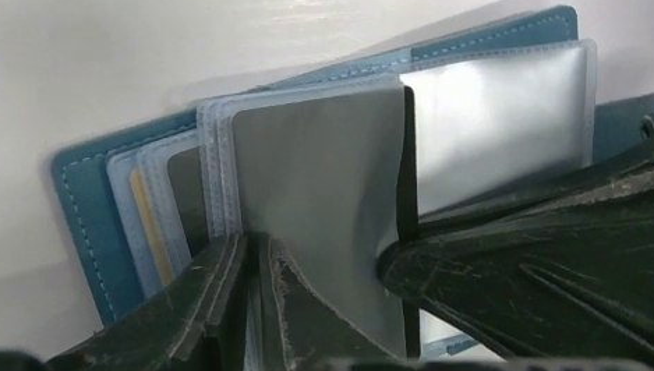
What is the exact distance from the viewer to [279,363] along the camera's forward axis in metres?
0.073

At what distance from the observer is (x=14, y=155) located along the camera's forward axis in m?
0.127

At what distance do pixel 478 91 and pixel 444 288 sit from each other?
0.062 m

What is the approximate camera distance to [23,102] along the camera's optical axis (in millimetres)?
125

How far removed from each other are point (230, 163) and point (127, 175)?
0.025m

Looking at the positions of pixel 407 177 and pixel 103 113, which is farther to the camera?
pixel 407 177

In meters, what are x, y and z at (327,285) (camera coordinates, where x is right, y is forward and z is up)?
(0.000, 0.169, -0.028)

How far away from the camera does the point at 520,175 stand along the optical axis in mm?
204

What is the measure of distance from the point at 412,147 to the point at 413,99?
0.044 feet

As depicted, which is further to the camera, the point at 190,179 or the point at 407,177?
the point at 407,177

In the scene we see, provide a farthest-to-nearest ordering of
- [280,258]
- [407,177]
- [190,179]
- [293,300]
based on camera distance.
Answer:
1. [407,177]
2. [190,179]
3. [280,258]
4. [293,300]

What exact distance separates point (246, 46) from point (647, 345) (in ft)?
0.406

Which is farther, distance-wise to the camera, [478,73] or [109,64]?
[478,73]

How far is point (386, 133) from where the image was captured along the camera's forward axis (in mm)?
170

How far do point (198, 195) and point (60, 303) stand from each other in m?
0.042

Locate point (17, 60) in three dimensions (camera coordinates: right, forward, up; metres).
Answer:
(-0.066, 0.123, 0.027)

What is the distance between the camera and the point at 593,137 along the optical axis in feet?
0.734

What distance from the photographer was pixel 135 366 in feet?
0.225

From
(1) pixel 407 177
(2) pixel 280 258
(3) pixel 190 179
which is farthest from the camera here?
(1) pixel 407 177

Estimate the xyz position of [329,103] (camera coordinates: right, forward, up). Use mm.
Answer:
(0, 160, 21)

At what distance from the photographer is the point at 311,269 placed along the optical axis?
0.544ft

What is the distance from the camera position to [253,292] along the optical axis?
14.4 cm

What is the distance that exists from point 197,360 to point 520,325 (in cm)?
11.0
